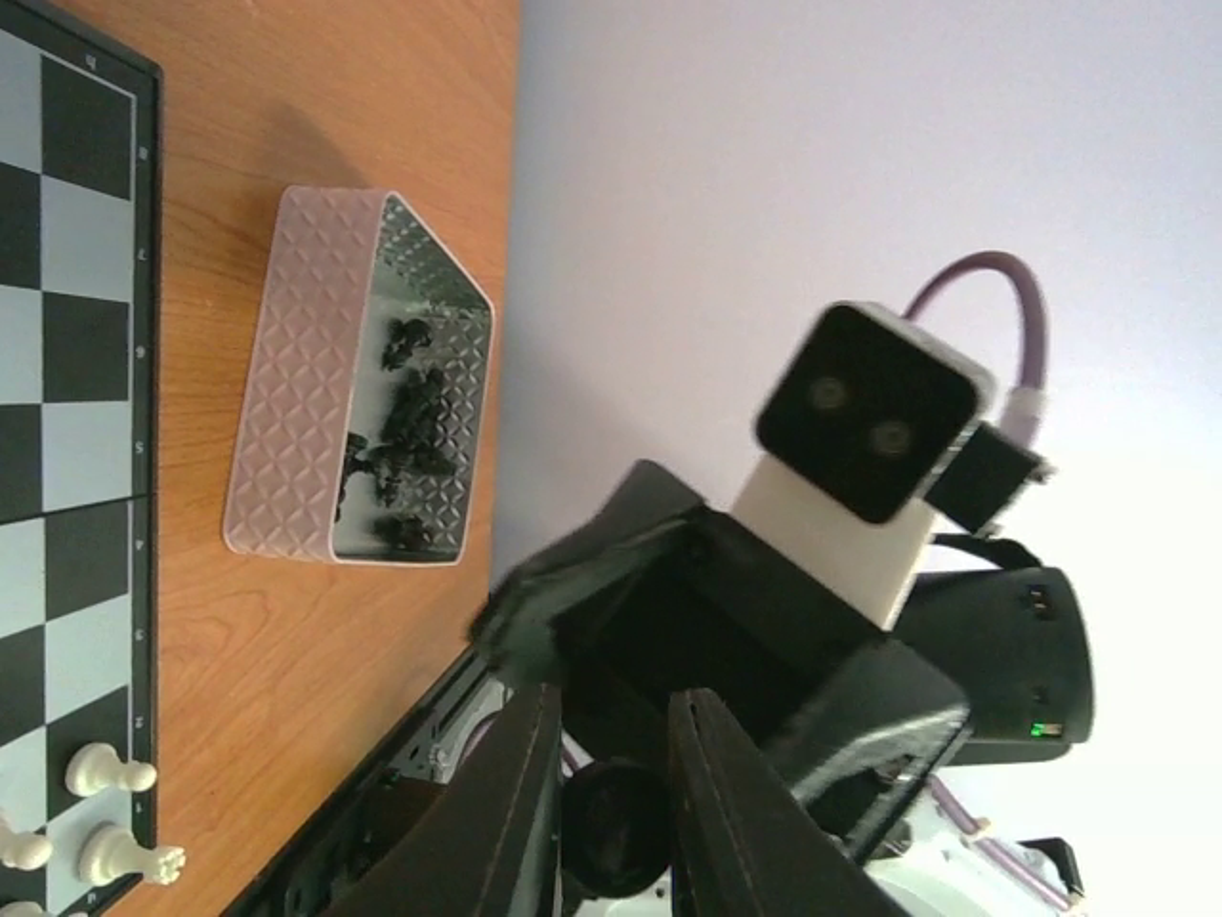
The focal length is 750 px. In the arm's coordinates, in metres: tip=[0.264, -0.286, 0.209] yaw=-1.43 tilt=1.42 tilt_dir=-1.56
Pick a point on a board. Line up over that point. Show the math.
Board: pixel (79, 96)
Going straight down, the gripper lands at: (615, 734)
Error right in the picture ≈ 0.147 m (as if seen from straight overhead; perspective puts the point's pixel left of the landing spot)
Error up in the picture ≈ 0.057 m
Picture right, in the arm's axes = (cos(yaw), sin(yaw)) = (cos(-1.43), sin(-1.43)) = (0.140, -0.990)
Picture up, in the arm's axes = (-sin(yaw), cos(yaw)) = (0.990, 0.140)
Move = error right × picture right + error up × picture up = 0.147 × (0.140, -0.990) + 0.057 × (0.990, 0.140) = (0.077, -0.138) m
Goal = tip + move = (0.264, -0.286) + (0.077, -0.138) = (0.341, -0.424) m
Length of the move = √(0.077² + (-0.138)²) = 0.158 m
Already lined up (within 0.02 m)? 0.158 ≥ 0.02, so no
